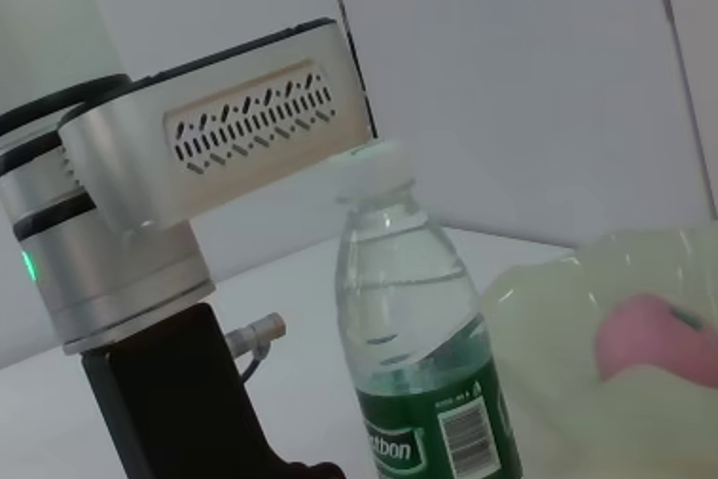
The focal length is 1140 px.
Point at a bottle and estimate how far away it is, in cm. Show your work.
Pixel: (412, 326)
Edge pixels: (350, 375), (488, 341)
Span in the image = √((488 - 350)² + (375 - 341)²) = 142 px
Real span ≈ 5.9 cm
Distance = focal length · real span / span in the image = 1140 · 5.9 / 142 = 47.4 cm
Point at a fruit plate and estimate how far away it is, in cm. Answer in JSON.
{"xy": [643, 417], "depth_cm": 49.4}
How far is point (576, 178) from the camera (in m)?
0.846
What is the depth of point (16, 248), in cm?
97.2
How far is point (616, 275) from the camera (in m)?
0.649
